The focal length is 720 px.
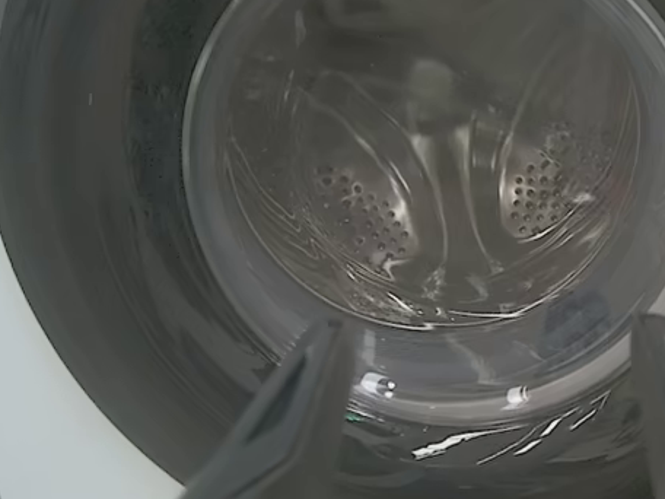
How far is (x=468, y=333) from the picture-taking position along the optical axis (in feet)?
1.589

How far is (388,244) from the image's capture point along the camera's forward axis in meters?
0.481

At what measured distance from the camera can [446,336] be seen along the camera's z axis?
1.611ft

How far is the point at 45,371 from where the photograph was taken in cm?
50.3
